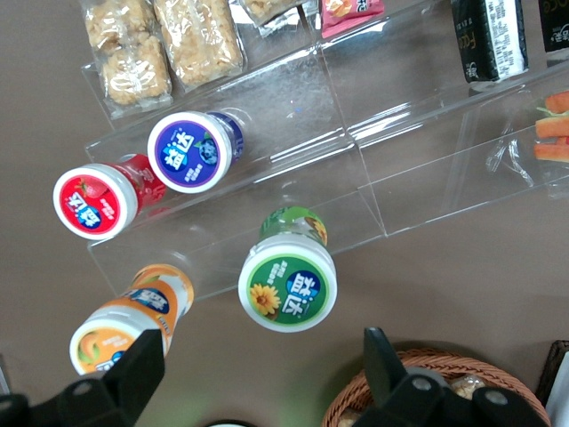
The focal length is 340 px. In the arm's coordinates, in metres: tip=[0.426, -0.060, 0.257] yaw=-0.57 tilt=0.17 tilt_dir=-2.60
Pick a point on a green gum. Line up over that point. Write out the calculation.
Green gum: at (289, 277)
Going straight down, the gripper lands at: (275, 292)
Gap right in the image ≈ 0.008 m
Gap up in the image ≈ 0.009 m
Image right, in the arm's axes = (cos(yaw), sin(yaw)) = (cos(-0.57), sin(-0.57)) = (0.842, -0.540)
Image up, in the arm's axes = (-sin(yaw), cos(yaw)) = (0.540, 0.842)
Move = gap right × image right + gap up × image up = 0.008 × (0.842, -0.540) + 0.009 × (0.540, 0.842) = (0.012, 0.003) m
Target = tip + move = (0.426, -0.060) + (0.012, 0.003) = (0.438, -0.057) m
Distance to move = √(0.012² + 0.003²) = 0.012 m
Lined up before the move (within 0.02 m)? 0.012 < 0.02, so yes
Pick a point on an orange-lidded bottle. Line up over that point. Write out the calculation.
Orange-lidded bottle: at (124, 330)
Going straight down, the gripper lands at: (275, 292)
Gap right in the image ≈ -0.091 m
Gap up in the image ≈ -0.026 m
Image right, in the arm's axes = (cos(yaw), sin(yaw)) = (cos(-0.57), sin(-0.57)) = (0.842, -0.540)
Image up, in the arm's axes = (-sin(yaw), cos(yaw)) = (0.540, 0.842)
Move = gap right × image right + gap up × image up = -0.091 × (0.842, -0.540) + (-0.026) × (0.540, 0.842) = (-0.091, 0.027) m
Target = tip + move = (0.426, -0.060) + (-0.091, 0.027) = (0.335, -0.033) m
Distance to move = √((-0.091)² + 0.027²) = 0.095 m
Lined up before the move (within 0.02 m)? 0.095 ≥ 0.02, so no
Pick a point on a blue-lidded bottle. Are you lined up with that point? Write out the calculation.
Blue-lidded bottle: at (192, 149)
Going straight down, the gripper lands at: (275, 292)
Gap right in the image ≈ -0.060 m
Gap up in the image ≈ 0.073 m
Image right, in the arm's axes = (cos(yaw), sin(yaw)) = (cos(-0.57), sin(-0.57)) = (0.842, -0.540)
Image up, in the arm's axes = (-sin(yaw), cos(yaw)) = (0.540, 0.842)
Move = gap right × image right + gap up × image up = -0.060 × (0.842, -0.540) + 0.073 × (0.540, 0.842) = (-0.011, 0.094) m
Target = tip + move = (0.426, -0.060) + (-0.011, 0.094) = (0.415, 0.034) m
Distance to move = √((-0.011)² + 0.094²) = 0.095 m
Lined up (within 0.02 m)? 0.095 ≥ 0.02, so no
